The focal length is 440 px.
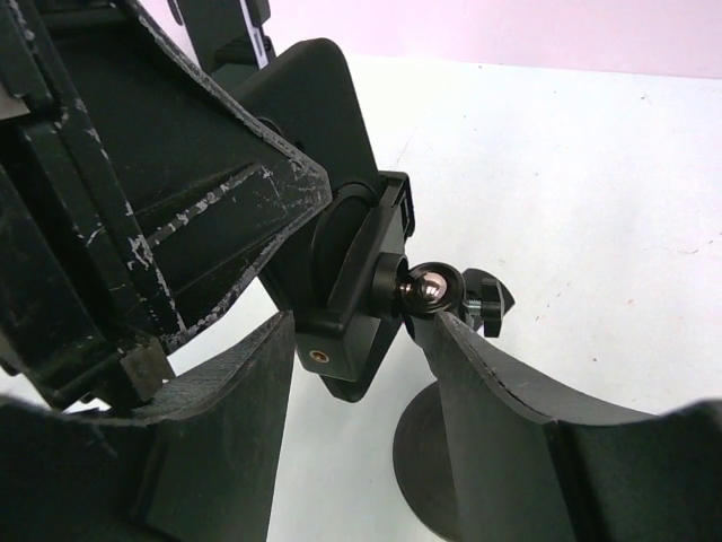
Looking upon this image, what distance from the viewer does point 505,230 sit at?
1.377 feet

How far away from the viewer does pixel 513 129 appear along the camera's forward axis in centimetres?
51.9

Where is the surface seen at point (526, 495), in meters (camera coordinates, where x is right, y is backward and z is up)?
(0.024, -0.065, -0.033)

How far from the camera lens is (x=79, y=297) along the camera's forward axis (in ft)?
0.271

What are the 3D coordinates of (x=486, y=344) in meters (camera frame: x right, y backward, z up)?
(0.031, -0.113, -0.018)

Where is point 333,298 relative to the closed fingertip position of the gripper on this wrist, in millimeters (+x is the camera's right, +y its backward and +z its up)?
(-11, -18, 8)

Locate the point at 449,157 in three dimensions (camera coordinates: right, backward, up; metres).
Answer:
(0.095, -0.504, 0.133)

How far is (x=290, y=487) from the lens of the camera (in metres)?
0.303

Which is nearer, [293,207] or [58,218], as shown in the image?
[58,218]

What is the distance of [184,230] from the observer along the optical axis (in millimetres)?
104

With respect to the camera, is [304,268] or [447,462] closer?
[304,268]

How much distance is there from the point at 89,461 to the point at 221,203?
77 millimetres

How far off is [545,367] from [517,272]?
9.2cm

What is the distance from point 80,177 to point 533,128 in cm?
52.4

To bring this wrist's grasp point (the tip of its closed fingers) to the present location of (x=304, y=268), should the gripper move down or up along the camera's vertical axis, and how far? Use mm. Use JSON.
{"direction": "up", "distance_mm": 19}

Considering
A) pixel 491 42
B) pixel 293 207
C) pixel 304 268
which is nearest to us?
pixel 293 207

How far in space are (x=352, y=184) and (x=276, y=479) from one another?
224 millimetres

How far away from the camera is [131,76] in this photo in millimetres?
96

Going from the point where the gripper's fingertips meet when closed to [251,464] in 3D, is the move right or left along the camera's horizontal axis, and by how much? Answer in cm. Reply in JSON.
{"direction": "left", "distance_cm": 2.4}

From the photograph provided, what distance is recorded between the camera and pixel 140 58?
0.096 m

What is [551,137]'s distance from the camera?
49.9 centimetres

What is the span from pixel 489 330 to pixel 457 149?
0.371 metres

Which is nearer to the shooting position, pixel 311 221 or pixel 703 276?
pixel 311 221

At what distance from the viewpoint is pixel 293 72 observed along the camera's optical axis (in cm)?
15.7

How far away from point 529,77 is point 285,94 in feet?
1.753

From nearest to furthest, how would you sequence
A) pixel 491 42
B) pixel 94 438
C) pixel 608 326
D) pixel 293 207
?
pixel 94 438 → pixel 293 207 → pixel 608 326 → pixel 491 42

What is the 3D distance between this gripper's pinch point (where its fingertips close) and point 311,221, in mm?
46
